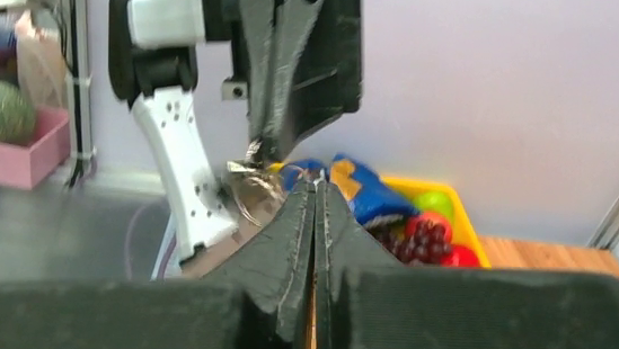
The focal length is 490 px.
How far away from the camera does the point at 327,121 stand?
0.809 feet

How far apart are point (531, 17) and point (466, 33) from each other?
0.339 feet

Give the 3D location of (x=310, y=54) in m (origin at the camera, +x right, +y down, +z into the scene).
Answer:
(0.001, -0.062, 0.244)

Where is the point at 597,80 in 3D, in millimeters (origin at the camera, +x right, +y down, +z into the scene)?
(487, -160, 799)

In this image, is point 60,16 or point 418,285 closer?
point 418,285

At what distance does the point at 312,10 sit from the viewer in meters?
0.214

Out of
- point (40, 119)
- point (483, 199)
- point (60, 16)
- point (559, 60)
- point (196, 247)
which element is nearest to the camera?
point (196, 247)

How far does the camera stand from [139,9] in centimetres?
49.9

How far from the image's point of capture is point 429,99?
2.668ft

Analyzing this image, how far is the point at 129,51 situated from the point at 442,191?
59.2cm

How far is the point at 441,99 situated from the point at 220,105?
1.228 ft

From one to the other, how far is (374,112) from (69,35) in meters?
0.491

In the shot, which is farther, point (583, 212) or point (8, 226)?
point (583, 212)

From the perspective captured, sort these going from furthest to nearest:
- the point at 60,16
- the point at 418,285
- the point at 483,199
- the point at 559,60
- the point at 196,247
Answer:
the point at 483,199 → the point at 559,60 → the point at 60,16 → the point at 196,247 → the point at 418,285

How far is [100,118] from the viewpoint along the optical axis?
31.48 inches

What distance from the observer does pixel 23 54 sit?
33.42 inches

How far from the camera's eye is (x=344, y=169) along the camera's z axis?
2.616 ft

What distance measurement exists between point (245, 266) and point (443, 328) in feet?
0.187

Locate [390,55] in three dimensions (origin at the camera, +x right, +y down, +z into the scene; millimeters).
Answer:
(131, -192, 767)

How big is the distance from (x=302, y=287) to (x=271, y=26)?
0.520 feet

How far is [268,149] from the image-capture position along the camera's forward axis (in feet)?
0.616

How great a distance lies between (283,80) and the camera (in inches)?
7.80

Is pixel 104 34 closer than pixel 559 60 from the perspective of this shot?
Yes
